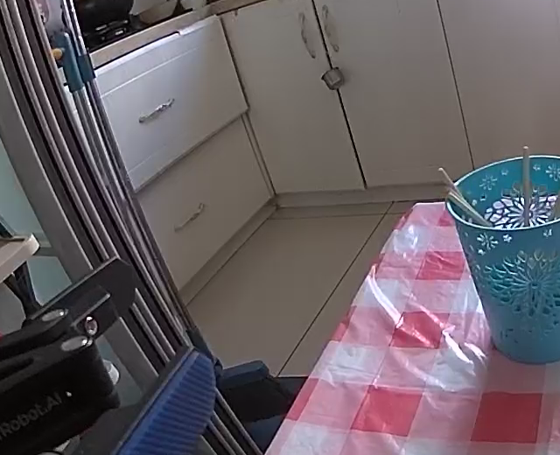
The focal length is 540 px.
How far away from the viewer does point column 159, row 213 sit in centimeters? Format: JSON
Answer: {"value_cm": 150}
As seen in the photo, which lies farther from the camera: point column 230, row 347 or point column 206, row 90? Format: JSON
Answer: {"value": "point column 206, row 90"}
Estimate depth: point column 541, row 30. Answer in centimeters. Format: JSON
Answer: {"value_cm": 117}
